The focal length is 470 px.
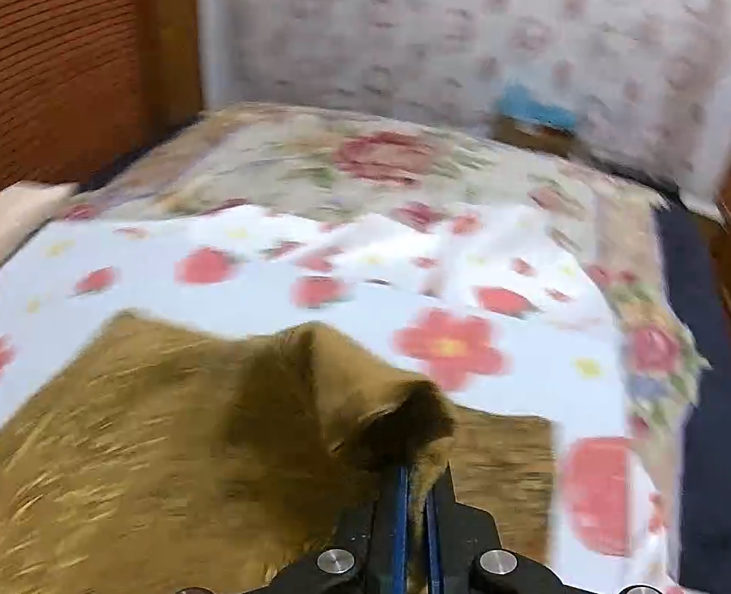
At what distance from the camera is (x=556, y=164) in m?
1.191

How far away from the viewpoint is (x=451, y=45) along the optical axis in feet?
5.526

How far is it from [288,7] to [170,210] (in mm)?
1407

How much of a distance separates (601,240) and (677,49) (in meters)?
1.145

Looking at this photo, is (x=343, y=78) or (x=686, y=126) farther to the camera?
(x=343, y=78)

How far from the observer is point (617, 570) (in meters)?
0.175

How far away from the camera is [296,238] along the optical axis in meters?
0.715

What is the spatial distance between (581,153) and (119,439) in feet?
6.100

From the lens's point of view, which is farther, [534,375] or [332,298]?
[332,298]

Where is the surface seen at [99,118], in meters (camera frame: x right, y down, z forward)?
(-0.705, -0.483, 1.042)

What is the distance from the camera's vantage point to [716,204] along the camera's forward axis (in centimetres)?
158.0

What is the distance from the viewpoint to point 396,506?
8.3cm

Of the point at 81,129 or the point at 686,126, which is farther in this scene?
the point at 686,126

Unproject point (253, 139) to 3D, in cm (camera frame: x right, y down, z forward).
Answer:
(-30.1, -41.8, 118.6)

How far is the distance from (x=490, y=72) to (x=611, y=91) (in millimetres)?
479

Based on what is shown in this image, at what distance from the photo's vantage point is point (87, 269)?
0.341m

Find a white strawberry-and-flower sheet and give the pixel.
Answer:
(493, 257)

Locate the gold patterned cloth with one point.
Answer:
[112, 502]

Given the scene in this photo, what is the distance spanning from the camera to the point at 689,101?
4.635 feet
